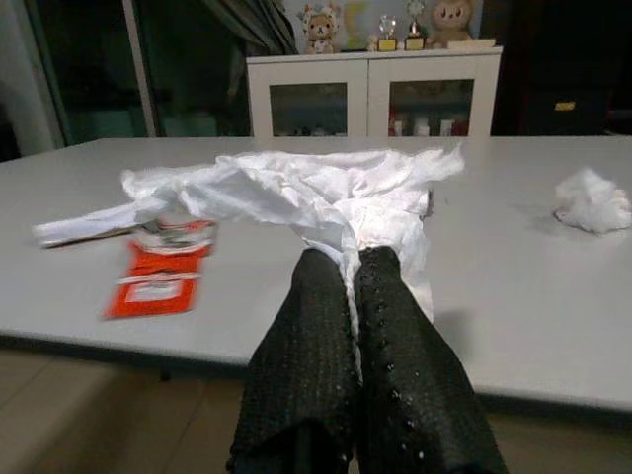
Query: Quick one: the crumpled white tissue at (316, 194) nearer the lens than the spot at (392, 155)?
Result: Yes
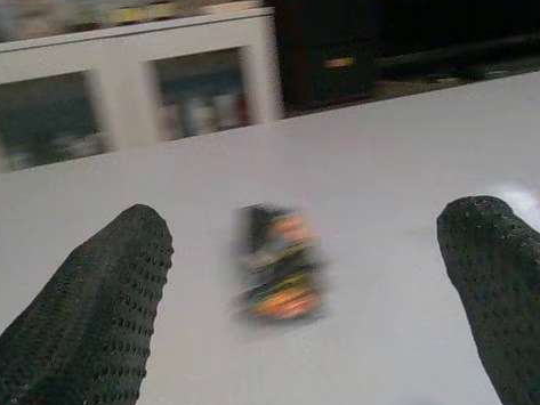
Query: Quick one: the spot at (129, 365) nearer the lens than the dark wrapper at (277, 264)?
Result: Yes
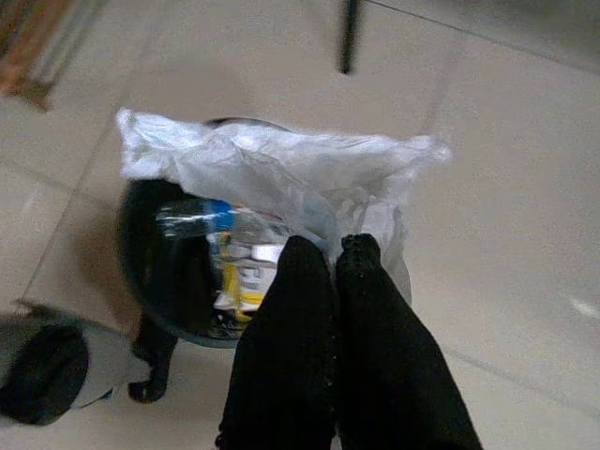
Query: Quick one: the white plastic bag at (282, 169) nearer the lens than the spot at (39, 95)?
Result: Yes
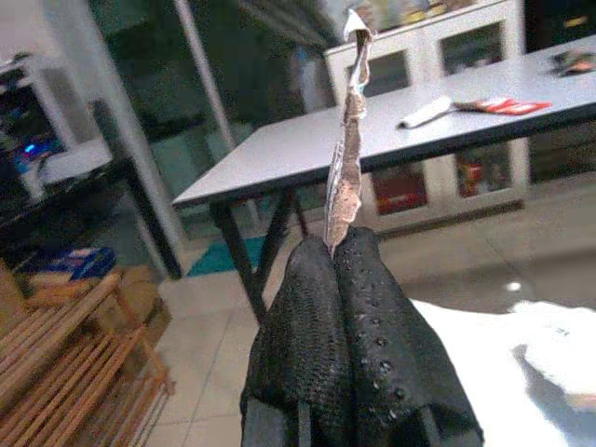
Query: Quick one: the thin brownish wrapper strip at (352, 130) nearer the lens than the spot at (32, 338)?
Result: Yes
